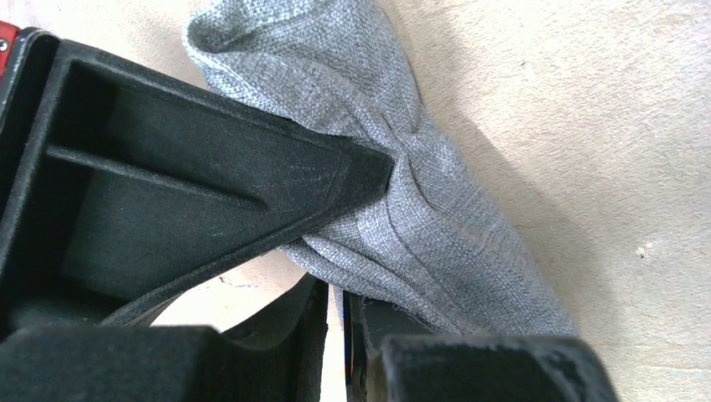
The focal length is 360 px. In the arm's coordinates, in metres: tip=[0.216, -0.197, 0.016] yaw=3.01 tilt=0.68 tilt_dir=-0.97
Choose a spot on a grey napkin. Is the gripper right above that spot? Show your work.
Grey napkin: pixel (302, 58)
Going straight down, the gripper lands at: (352, 256)
Error right in the image: about 0.004 m
Error up in the image: about 0.078 m
Image right, in the arm's axes = (cos(yaw), sin(yaw)) = (cos(3.01), sin(3.01)) = (-0.991, 0.131)
Image up, in the arm's axes = (-sin(yaw), cos(yaw)) = (-0.131, -0.991)
Move = error right * image right + error up * image up = 0.004 * (-0.991, 0.131) + 0.078 * (-0.131, -0.991) = (-0.014, -0.077) m
Target = tip + move = (0.216, -0.197) + (-0.014, -0.077) = (0.202, -0.274) m
Length of the move = sqrt((-0.014)^2 + (-0.077)^2) = 0.078 m
Lined up (within 0.02 m)? 0.078 >= 0.02, so no
